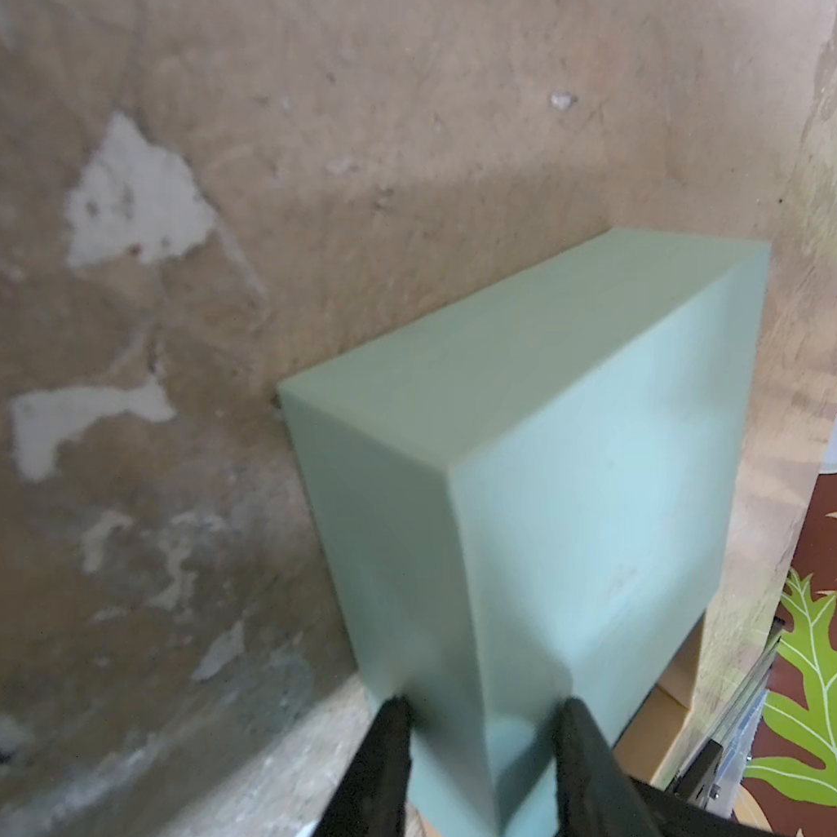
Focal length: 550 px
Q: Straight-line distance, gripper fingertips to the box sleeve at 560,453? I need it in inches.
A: 2.1 inches
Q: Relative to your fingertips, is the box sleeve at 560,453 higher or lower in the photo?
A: higher
